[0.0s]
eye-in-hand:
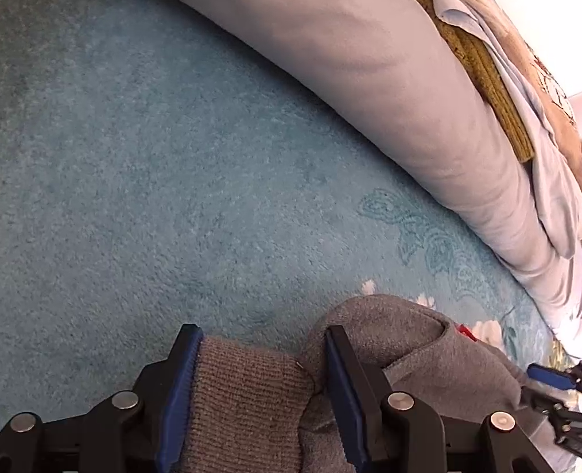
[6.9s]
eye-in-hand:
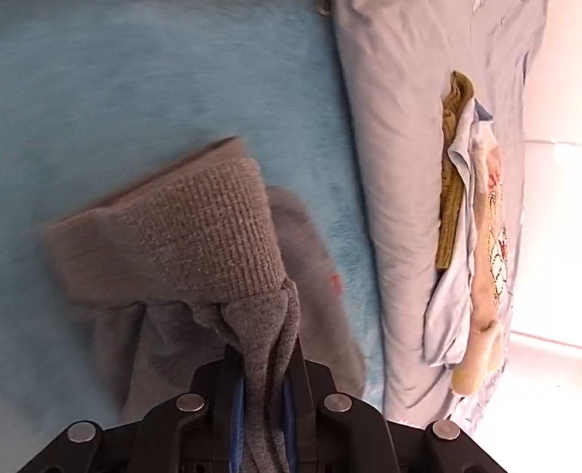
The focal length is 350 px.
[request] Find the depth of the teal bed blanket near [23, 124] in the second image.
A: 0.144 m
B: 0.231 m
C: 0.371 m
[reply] A: 0.144 m
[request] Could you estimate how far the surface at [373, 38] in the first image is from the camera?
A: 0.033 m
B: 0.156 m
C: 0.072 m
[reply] B: 0.156 m
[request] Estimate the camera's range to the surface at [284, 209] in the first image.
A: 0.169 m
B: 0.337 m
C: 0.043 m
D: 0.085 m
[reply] A: 0.169 m
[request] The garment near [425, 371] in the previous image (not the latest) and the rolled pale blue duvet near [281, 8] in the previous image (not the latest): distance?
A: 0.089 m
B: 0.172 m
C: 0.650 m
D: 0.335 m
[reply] B: 0.172 m
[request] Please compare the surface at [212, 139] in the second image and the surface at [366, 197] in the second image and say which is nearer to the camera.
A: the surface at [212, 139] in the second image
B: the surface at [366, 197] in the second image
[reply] A: the surface at [212, 139] in the second image
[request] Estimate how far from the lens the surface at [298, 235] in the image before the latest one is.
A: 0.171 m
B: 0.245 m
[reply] A: 0.171 m
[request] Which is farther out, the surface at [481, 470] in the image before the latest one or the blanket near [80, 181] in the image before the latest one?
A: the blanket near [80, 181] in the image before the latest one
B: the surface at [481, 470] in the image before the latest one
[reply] A: the blanket near [80, 181] in the image before the latest one
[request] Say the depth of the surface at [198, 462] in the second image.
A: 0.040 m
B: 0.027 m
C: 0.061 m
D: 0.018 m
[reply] C: 0.061 m
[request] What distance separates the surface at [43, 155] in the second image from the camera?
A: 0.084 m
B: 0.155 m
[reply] B: 0.155 m
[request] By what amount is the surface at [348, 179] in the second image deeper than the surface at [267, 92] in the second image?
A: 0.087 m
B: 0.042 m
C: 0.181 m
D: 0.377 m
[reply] A: 0.087 m
